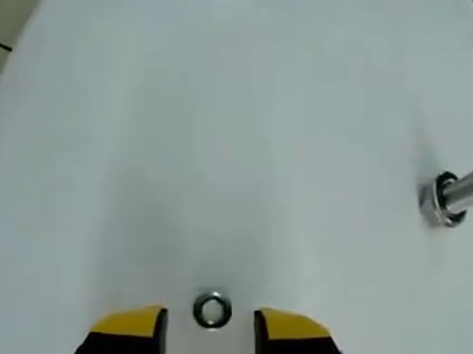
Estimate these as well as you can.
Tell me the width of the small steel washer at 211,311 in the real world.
1.9 cm
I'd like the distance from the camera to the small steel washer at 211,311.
13.1 cm
